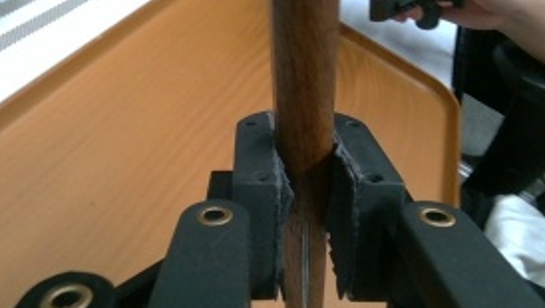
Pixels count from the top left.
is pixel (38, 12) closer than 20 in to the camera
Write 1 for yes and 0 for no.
1
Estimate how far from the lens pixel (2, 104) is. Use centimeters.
21.6
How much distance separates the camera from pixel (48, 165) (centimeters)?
21.6
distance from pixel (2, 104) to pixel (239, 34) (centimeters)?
18.7
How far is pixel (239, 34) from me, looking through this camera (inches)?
13.7
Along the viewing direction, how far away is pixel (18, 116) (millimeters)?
225
